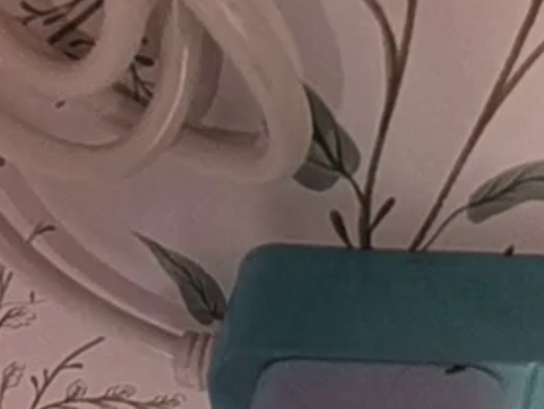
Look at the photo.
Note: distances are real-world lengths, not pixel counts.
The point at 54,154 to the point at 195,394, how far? 2.8 inches
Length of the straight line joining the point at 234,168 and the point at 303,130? 0.8 inches
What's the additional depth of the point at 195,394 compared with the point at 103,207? 1.0 inches
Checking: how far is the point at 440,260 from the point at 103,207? 2.7 inches
